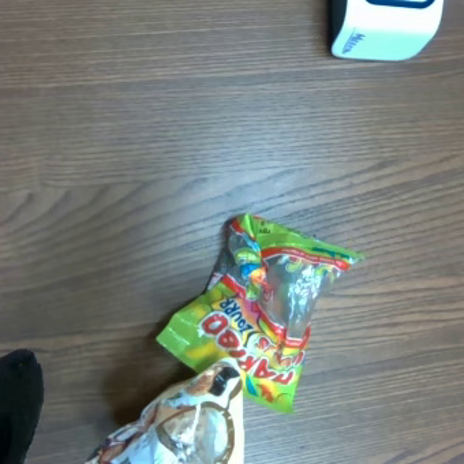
[request] Would a 5 inches advance of the TCP along its approach vector fall short of the green candy bag at (274, 300)? Write 1 for yes and 0 for no.
[reply] 1
[request] Would a 7 inches advance of the TCP along its approach vector fall short of the white scanner at (389, 6)? Write 1 for yes and 0 for no.
[reply] 1
[request] Sideways adjustment for the white scanner at (389, 6)?
[reply] 4.0 inches right.
